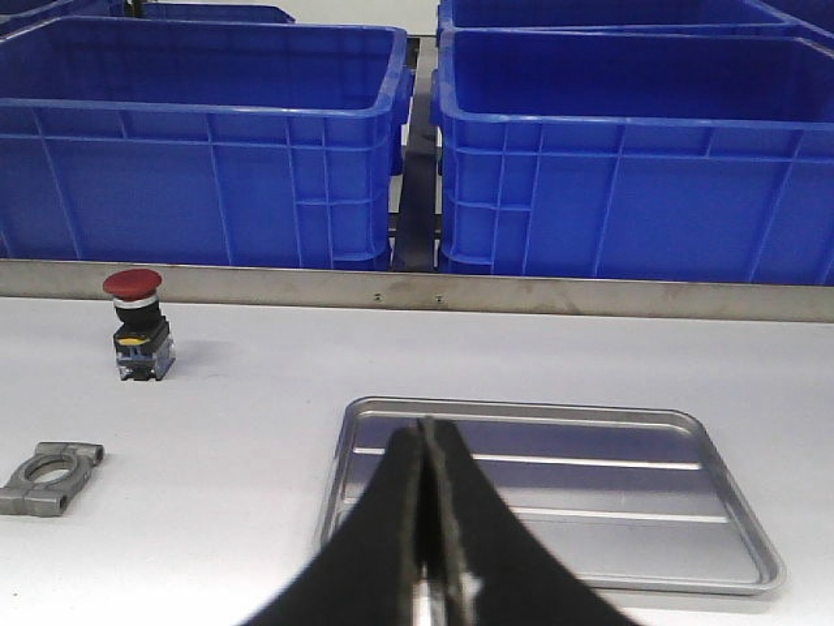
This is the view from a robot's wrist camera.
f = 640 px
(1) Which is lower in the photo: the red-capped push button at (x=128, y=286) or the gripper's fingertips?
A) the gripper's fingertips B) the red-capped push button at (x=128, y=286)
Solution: A
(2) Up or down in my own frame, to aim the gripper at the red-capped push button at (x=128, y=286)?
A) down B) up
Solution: A
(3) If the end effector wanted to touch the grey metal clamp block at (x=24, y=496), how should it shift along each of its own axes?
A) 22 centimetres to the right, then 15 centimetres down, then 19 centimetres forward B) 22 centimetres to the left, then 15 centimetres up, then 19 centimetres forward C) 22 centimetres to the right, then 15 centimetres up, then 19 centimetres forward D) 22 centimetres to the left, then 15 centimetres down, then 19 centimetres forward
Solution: D
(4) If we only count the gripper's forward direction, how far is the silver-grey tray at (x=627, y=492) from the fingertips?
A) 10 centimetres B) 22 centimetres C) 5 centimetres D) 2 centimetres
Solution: B
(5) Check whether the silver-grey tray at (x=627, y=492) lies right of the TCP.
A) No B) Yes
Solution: B
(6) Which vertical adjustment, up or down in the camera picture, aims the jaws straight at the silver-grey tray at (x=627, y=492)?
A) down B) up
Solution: A
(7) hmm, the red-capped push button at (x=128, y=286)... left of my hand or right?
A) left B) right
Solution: A
